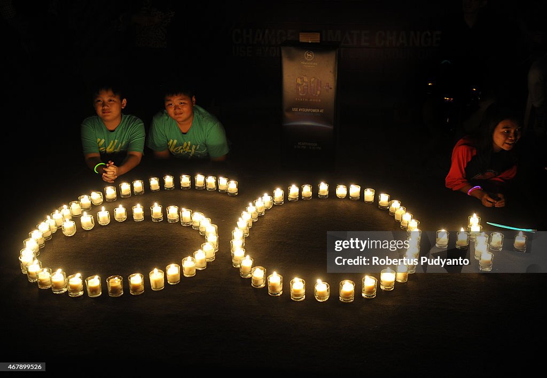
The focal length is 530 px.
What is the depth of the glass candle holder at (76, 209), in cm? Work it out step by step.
Opposite edges: (75, 200), (75, 216)
Real span ≈ 16.3 cm
Span in the image = 216 - 200 = 16 px
Depth = focal length * real span / span in the image = 530 * 16.3 / 16 = 539.9 cm
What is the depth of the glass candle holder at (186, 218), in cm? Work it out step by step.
Opposite edges: (185, 208), (185, 226)
Real span ≈ 17.8 cm
Span in the image = 226 - 208 = 18 px
Depth = focal length * real span / span in the image = 530 * 17.8 / 18 = 524.1 cm
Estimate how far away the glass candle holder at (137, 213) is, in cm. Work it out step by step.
Opposite edges: (137, 203), (139, 221)
Real span ≈ 18.3 cm
Span in the image = sqrt((139 - 137)^2 + (221 - 203)^2) = 18 px
Depth = focal length * real span / span in the image = 530 * 18.3 / 18 = 538.8 cm
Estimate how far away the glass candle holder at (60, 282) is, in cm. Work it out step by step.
Opposite edges: (58, 268), (60, 293)
Real span ≈ 19.3 cm
Span in the image = sqrt((60 - 58)^2 + (293 - 268)^2) = 25 px
Depth = focal length * real span / span in the image = 530 * 19.3 / 25 = 409.2 cm
